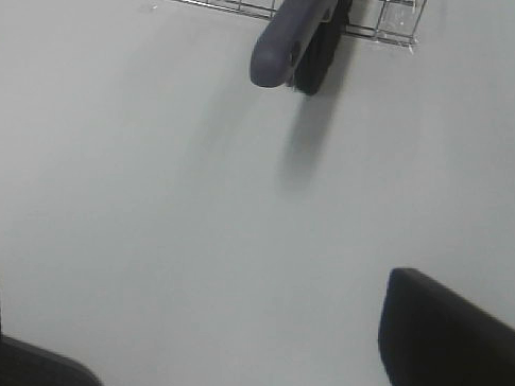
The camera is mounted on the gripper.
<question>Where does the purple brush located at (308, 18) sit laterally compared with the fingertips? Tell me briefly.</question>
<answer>Roughly 8.4 cm right.</answer>
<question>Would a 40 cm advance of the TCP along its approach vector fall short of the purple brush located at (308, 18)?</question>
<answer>No.</answer>
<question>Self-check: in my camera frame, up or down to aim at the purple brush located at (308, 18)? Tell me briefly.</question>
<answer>It's up.</answer>
